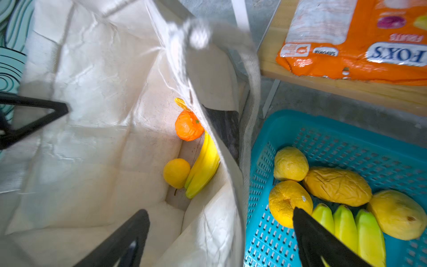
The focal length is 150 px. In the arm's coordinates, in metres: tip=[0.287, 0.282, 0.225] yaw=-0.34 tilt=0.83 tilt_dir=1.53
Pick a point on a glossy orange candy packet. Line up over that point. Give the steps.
Glossy orange candy packet: at (342, 62)
Going straight down, the gripper lands at: (248, 196)
Gap right in the picture ≈ 0.113 m
Gap up in the picture ≈ 0.124 m
Picture right, in the arm's axes = (cos(yaw), sin(yaw)) = (cos(-0.34), sin(-0.34)) = (0.943, -0.333)
Picture up, in the arm's axes = (-sin(yaw), cos(yaw)) = (0.333, 0.943)
Move = gap right × picture right + gap up × picture up = 0.113 × (0.943, -0.333) + 0.124 × (0.333, 0.943) = (0.148, 0.079) m
Target = tip + move = (0.287, 0.282) + (0.148, 0.079) = (0.435, 0.361) m
Length of the move = √(0.148² + 0.079²) = 0.168 m
Lined up already (within 0.02 m)? 0.168 ≥ 0.02, so no
